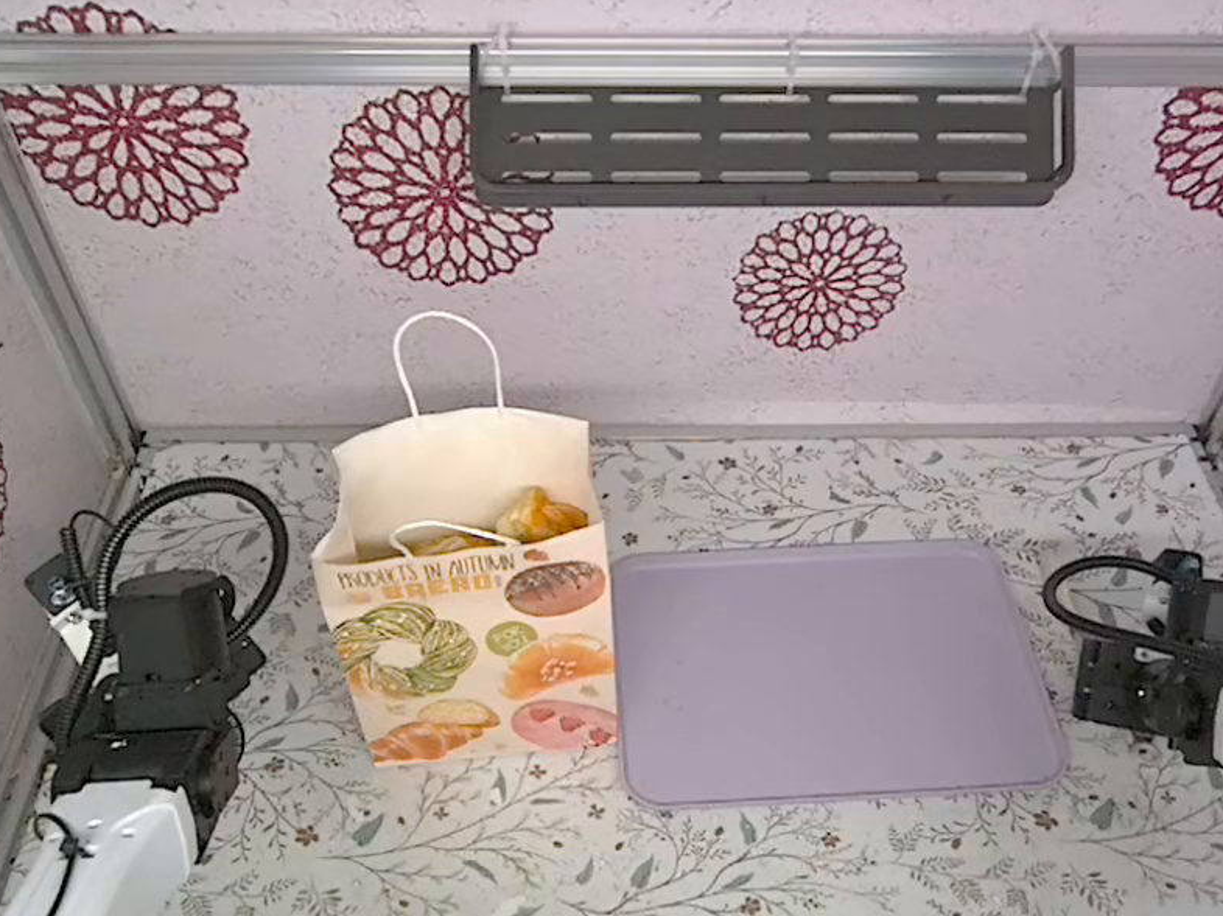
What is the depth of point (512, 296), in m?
1.151
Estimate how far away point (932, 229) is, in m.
1.103
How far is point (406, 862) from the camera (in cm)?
93.8
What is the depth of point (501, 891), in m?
0.921
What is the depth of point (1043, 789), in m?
0.973
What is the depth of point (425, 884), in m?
0.926
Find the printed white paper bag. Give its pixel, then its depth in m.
(467, 587), 0.831 m
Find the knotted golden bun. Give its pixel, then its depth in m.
(532, 517), 0.901 m
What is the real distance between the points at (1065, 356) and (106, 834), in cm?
103.1
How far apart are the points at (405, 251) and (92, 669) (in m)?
0.582
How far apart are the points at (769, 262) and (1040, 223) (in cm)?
25.7
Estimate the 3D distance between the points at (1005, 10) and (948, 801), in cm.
65.0
